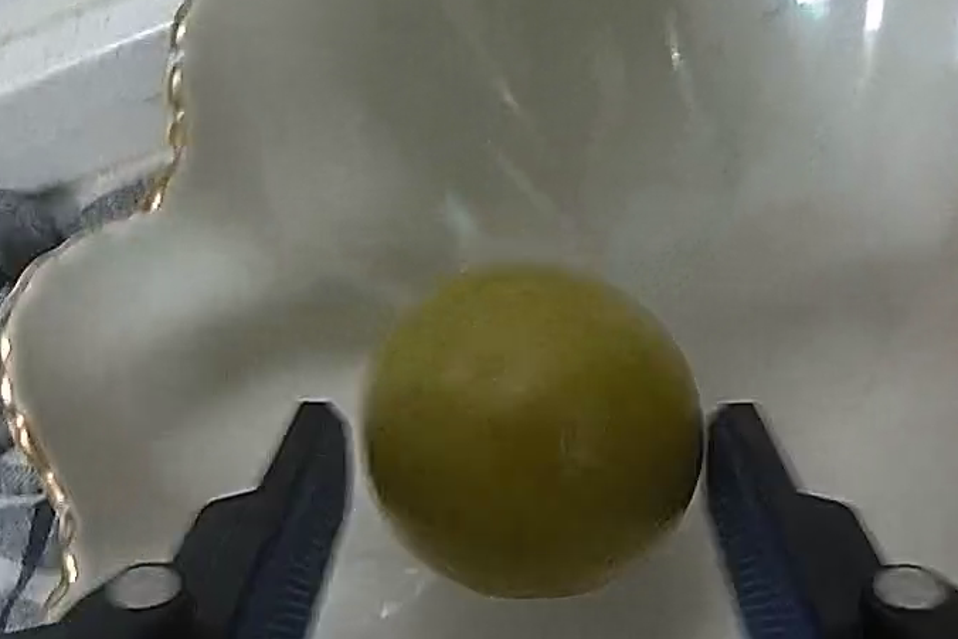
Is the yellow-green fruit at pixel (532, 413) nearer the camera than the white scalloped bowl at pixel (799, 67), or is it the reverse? The yellow-green fruit, it seems.
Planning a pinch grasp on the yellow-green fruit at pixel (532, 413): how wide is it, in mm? The yellow-green fruit at pixel (532, 413): about 41 millimeters.
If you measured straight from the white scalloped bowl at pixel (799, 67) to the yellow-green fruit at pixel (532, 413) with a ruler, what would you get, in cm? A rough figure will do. 12 centimeters or so.
